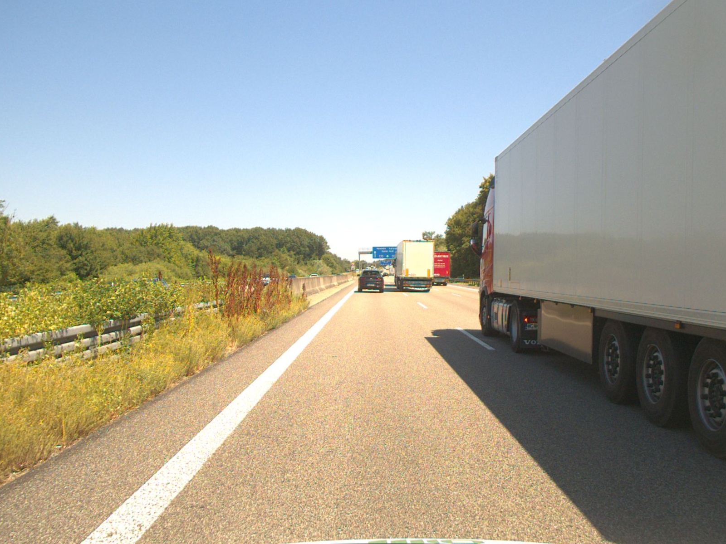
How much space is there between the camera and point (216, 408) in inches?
323

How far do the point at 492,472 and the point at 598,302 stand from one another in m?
4.27

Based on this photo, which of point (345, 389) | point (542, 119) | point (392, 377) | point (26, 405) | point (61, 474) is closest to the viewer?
point (61, 474)

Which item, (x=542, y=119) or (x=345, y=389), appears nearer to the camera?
(x=345, y=389)

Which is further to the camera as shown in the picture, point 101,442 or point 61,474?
point 101,442

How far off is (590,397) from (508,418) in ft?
5.80

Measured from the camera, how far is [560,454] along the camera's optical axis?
609 cm

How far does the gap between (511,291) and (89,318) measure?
796 centimetres

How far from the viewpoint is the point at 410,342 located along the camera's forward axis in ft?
52.1

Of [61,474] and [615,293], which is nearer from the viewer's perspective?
[61,474]

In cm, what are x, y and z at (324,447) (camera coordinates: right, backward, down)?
(-34, -639, 145)

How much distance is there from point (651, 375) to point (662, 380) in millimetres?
382

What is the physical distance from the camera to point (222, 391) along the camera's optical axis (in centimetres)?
934

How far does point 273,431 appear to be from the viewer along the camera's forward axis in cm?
698

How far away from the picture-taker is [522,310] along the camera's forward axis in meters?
13.8

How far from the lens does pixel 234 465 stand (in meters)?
5.77

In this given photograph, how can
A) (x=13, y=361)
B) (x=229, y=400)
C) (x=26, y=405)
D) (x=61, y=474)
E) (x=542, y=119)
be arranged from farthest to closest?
(x=542, y=119) > (x=229, y=400) > (x=13, y=361) > (x=26, y=405) > (x=61, y=474)

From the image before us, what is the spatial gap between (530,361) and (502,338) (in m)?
4.43

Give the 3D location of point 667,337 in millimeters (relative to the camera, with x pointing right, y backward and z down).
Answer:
(3078, -7321, 637)

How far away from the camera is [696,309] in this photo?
6490 mm

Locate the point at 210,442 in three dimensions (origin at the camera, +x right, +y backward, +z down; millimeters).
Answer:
(-1353, -6574, 1443)

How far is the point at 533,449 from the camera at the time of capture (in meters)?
6.29

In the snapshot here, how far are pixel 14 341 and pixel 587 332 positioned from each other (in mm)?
7035
